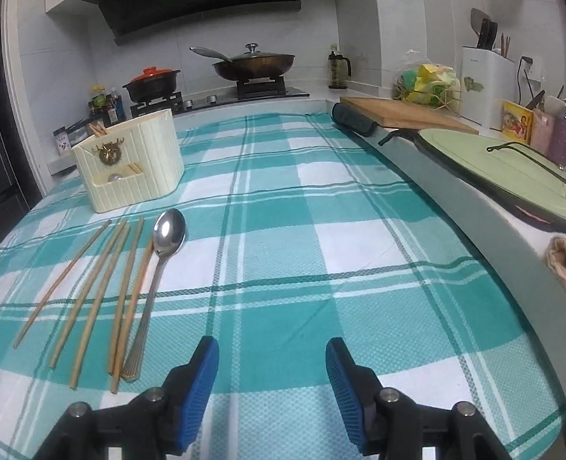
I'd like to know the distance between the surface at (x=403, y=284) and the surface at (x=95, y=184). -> 0.430 metres.
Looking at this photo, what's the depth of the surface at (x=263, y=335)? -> 0.175 metres.
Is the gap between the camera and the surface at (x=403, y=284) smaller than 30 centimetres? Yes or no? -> Yes.
